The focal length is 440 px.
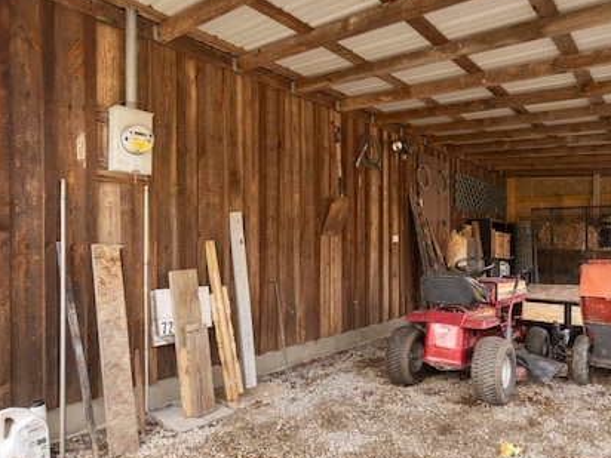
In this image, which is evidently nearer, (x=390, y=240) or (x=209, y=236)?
(x=209, y=236)

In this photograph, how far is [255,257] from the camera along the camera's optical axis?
13.9 ft

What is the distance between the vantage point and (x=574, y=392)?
3.39 meters

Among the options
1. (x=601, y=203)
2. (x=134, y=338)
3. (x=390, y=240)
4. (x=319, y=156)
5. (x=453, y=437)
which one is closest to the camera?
(x=453, y=437)

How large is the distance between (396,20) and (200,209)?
2.08 meters

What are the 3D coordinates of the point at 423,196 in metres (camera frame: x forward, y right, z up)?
(6.67, 1.83, 0.49)

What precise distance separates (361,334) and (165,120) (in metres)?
3.38

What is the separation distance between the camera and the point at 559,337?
167 inches

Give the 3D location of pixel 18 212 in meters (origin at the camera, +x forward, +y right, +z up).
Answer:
(2.85, -1.68, 0.09)

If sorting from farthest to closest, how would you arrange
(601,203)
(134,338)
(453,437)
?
(601,203)
(134,338)
(453,437)

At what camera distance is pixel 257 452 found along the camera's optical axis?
2.68 metres

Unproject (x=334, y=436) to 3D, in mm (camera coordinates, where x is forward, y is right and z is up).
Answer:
(2840, 197, -1362)

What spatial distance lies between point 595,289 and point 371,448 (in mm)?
2459

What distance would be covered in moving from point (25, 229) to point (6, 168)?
0.36 meters

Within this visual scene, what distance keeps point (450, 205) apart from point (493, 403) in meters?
4.63

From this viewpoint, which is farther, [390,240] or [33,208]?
[390,240]

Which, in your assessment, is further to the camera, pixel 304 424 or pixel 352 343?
pixel 352 343

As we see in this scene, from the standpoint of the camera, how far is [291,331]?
4579 millimetres

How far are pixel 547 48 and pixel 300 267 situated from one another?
3.02 m

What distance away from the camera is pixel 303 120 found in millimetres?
4777

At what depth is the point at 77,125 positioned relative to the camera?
10.2 ft

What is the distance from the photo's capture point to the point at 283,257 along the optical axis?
452cm

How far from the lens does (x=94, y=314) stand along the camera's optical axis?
313cm
